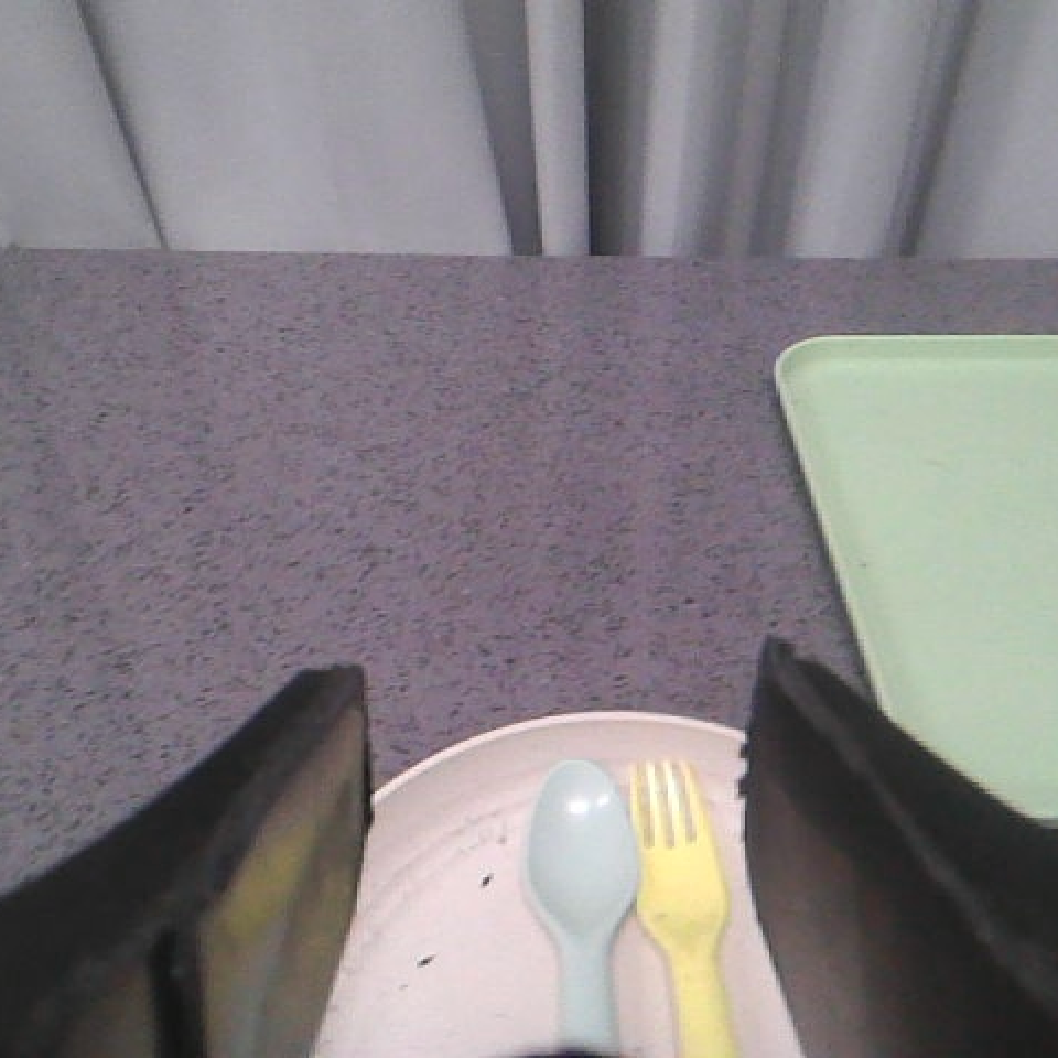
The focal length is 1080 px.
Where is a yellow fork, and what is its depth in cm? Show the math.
Pixel: (682, 884)
Opposite edges: (633, 912), (730, 907)
Size in the image = √((730 − 633)² + (912 − 907)²) = 97 px
Physical size ≈ 2.7 cm
Depth = focal length × physical size ÷ size in the image = 1080 × 2.7 ÷ 97 = 30.1 cm
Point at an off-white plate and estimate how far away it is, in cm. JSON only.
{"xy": [486, 884], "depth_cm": 31.6}
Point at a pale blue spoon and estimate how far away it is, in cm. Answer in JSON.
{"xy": [583, 871], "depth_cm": 30.9}
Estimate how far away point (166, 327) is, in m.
0.550
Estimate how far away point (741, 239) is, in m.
0.650
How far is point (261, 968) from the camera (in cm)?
8.4
